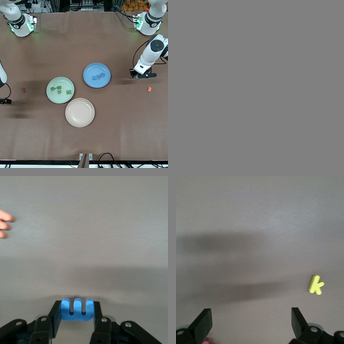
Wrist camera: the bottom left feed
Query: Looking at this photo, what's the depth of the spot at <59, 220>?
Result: ~17.1 centimetres.
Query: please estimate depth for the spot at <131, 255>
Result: ~17.4 centimetres.
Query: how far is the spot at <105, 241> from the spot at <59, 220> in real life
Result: ~6.3 centimetres.
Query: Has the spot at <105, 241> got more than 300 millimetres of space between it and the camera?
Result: No.
